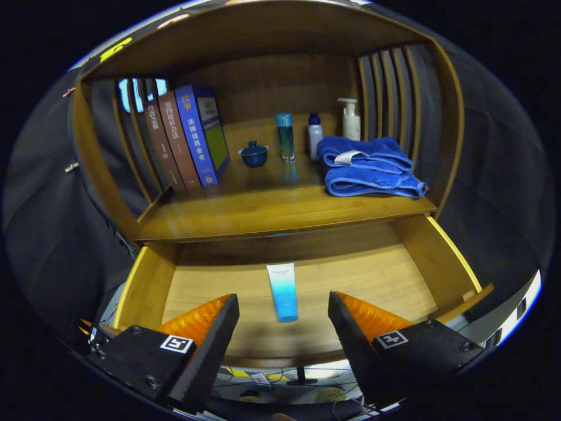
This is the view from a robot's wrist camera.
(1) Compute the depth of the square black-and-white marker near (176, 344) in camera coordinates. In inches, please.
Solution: approx. 2.2 in
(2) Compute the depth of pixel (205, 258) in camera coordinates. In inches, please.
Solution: approx. 14.3 in
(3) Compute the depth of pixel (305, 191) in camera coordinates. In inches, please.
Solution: approx. 13.0 in
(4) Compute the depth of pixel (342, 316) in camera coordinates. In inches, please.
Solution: approx. 4.0 in
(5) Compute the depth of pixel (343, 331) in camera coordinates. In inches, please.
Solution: approx. 3.7 in
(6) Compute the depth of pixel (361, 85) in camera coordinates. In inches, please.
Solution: approx. 14.7 in
